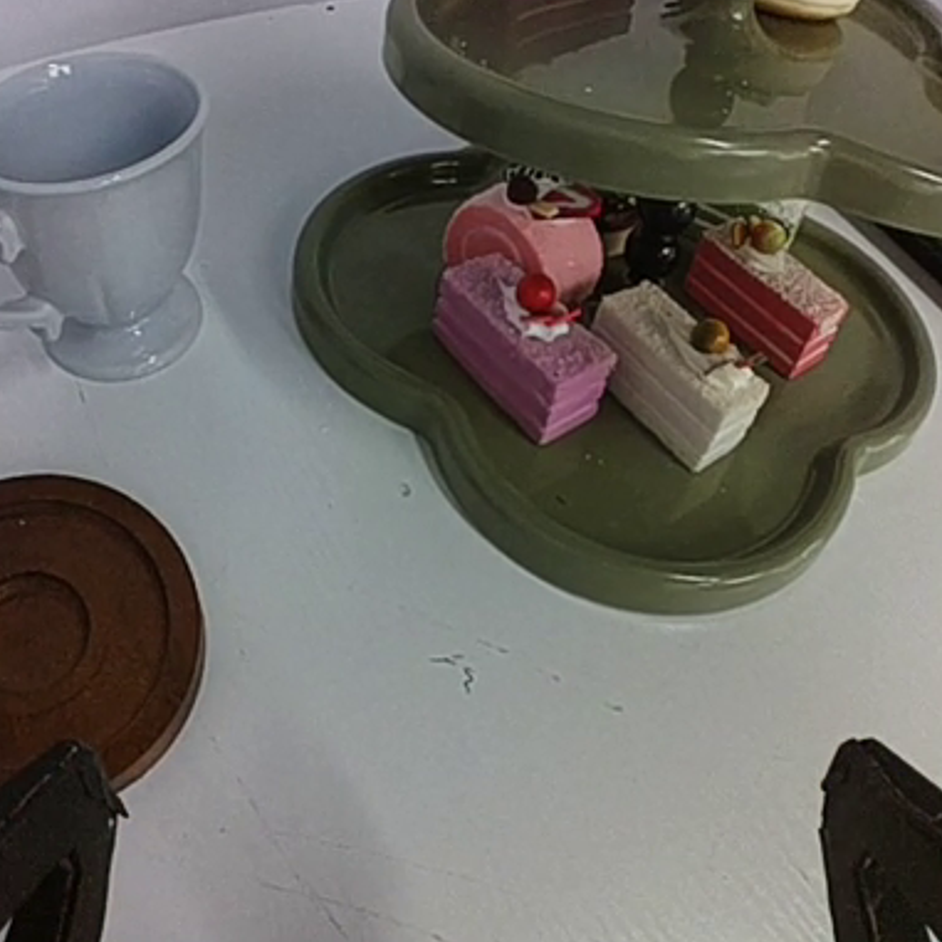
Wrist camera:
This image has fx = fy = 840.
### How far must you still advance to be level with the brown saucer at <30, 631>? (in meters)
0.10 m.

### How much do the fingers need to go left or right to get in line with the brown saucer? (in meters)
0.13 m left.

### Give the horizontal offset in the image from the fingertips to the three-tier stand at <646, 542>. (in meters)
0.06 m right.

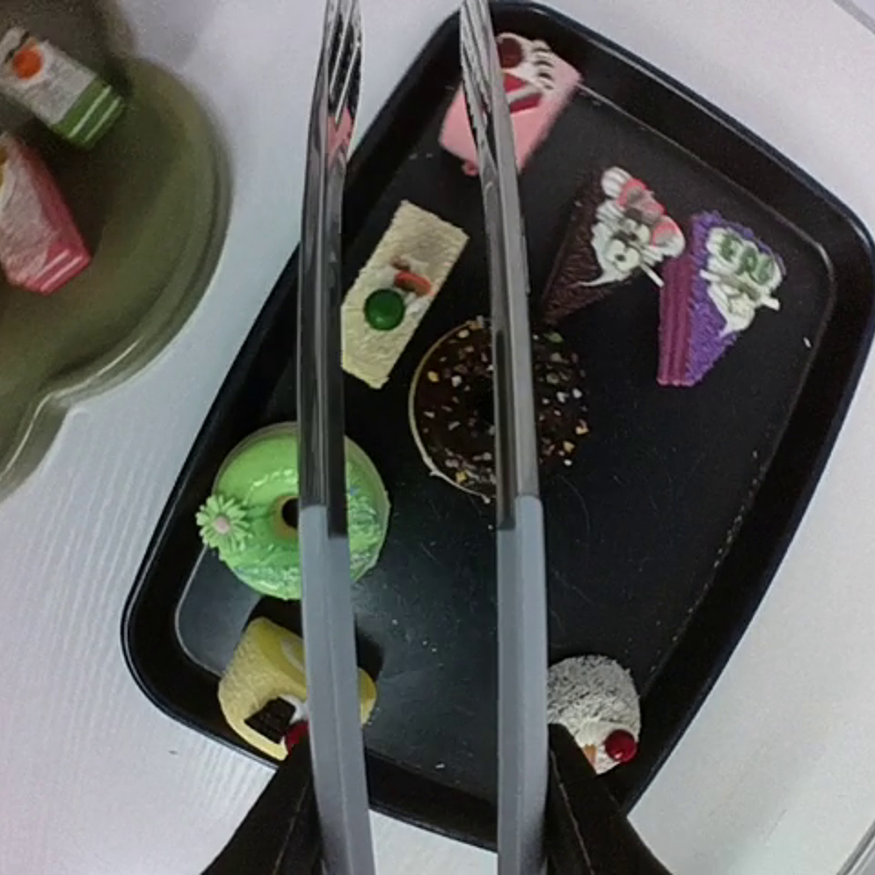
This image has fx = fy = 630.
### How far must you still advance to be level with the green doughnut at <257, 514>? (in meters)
0.13 m.

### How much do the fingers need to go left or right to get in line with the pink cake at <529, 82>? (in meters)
0.03 m right.

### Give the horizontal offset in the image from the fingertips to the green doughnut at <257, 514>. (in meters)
0.06 m left.

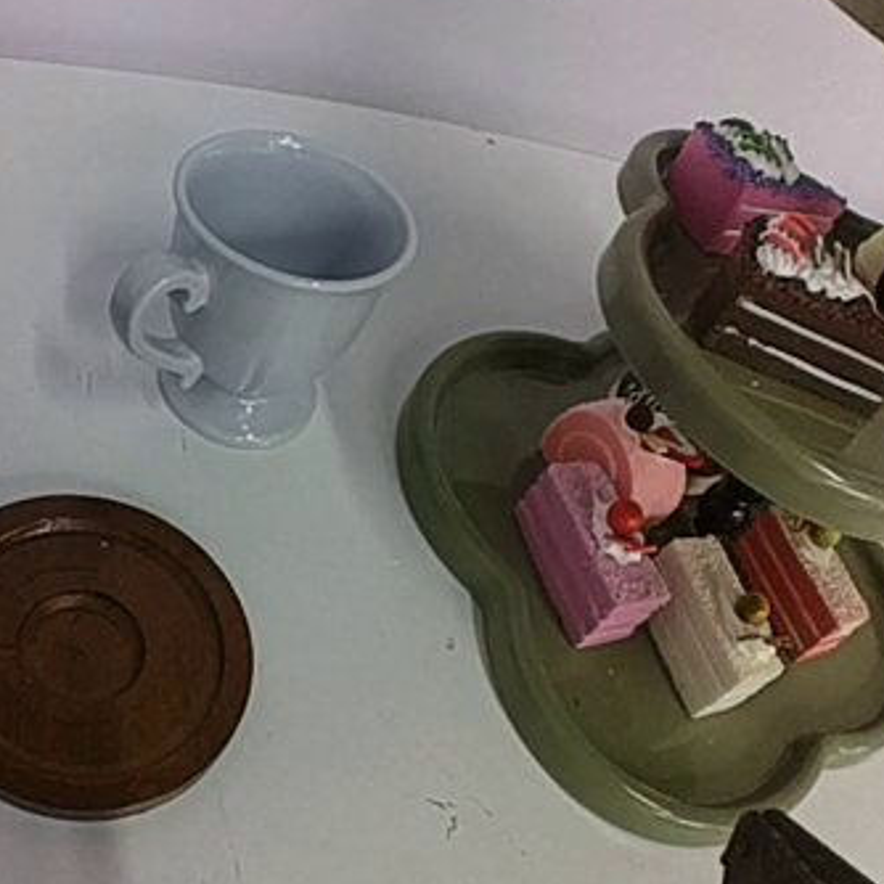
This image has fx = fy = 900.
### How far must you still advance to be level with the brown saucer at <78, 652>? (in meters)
0.15 m.

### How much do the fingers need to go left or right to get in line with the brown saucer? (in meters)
0.08 m left.

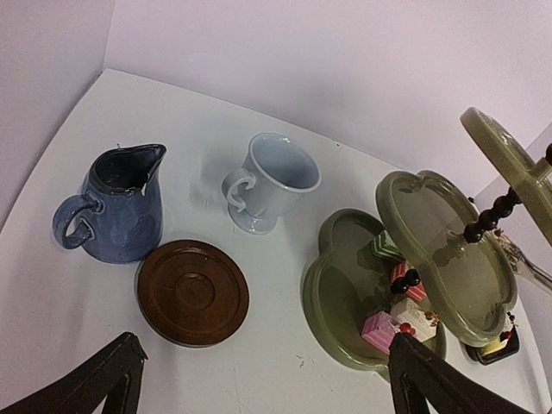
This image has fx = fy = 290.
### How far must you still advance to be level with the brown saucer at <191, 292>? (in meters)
0.14 m.

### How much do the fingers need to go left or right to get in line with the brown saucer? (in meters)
0.07 m left.

